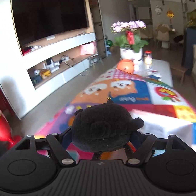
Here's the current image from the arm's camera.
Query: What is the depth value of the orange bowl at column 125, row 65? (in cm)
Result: 85.8 cm
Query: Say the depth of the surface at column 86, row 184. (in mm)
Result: 39 mm
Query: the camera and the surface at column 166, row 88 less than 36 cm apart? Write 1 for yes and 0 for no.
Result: 0
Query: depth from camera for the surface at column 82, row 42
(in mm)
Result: 2084 mm
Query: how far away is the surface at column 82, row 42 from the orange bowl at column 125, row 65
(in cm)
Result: 159.2 cm
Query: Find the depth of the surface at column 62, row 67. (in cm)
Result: 195.0 cm
